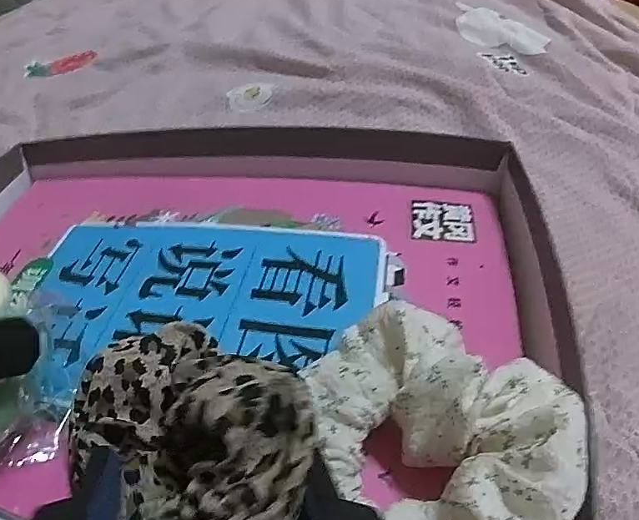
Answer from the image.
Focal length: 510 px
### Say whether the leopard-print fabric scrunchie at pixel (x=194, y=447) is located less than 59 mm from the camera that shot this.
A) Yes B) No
B) No

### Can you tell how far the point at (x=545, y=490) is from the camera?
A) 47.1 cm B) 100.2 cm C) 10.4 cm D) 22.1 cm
C) 10.4 cm

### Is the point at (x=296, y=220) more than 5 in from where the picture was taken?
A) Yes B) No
A) Yes

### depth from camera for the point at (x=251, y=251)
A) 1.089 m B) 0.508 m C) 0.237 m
C) 0.237 m

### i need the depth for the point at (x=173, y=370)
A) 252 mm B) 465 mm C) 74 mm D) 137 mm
D) 137 mm

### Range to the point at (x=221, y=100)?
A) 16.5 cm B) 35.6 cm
B) 35.6 cm

